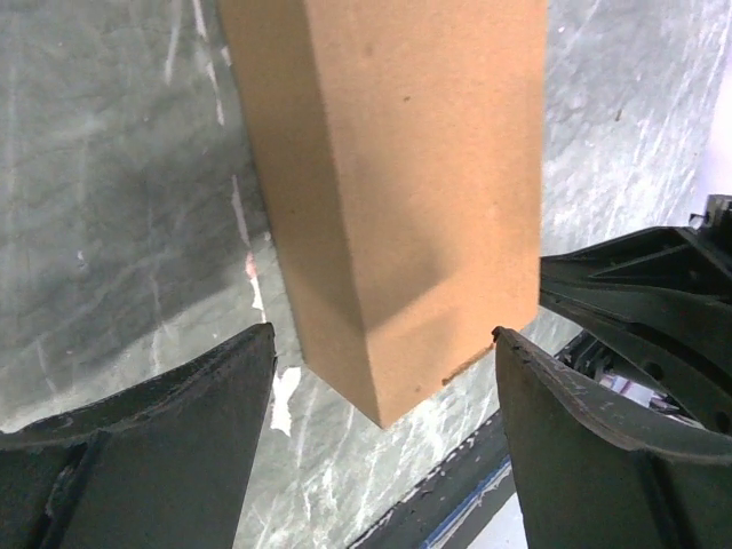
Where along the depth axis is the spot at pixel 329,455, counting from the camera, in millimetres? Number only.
240

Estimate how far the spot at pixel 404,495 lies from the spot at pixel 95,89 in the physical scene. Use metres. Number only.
0.268

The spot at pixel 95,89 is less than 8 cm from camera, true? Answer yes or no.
no

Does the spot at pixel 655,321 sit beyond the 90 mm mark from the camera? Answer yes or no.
yes

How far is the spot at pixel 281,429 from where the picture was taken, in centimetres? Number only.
21.3

